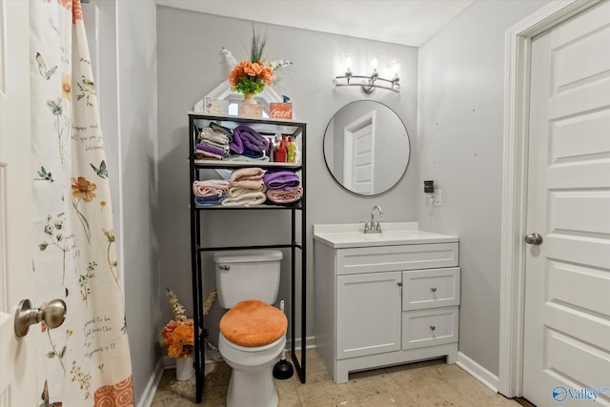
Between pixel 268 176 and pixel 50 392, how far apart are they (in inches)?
49.3

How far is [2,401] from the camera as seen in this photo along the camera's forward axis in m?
0.49

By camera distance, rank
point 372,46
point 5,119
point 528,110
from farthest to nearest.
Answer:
1. point 372,46
2. point 528,110
3. point 5,119

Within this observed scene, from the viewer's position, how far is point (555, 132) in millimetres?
1483

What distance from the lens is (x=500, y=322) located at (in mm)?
1690

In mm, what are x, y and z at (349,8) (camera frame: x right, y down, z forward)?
(301, -1329, 1977)

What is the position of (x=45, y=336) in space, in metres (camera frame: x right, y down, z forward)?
(-0.69, 0.36, 0.77)

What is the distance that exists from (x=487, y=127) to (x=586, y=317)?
1.11m

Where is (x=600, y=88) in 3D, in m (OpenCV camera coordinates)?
(1.31, -0.51, 1.29)

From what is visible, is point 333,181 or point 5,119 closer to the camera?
point 5,119

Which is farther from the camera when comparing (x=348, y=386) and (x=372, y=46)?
(x=372, y=46)

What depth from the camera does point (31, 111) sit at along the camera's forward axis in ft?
2.36

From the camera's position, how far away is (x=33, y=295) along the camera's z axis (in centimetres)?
59

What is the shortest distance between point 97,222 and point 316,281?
1515mm

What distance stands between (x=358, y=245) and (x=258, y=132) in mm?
997

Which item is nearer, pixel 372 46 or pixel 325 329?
pixel 325 329

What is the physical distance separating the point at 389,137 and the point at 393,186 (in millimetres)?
405

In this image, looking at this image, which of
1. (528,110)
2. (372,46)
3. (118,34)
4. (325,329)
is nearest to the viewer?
(118,34)

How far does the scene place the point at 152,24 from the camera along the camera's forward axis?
186 cm

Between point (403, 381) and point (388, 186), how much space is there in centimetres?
139

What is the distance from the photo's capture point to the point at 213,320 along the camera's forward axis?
2080 millimetres

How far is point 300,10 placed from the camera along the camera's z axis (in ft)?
6.56

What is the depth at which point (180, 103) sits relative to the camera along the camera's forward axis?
2008mm
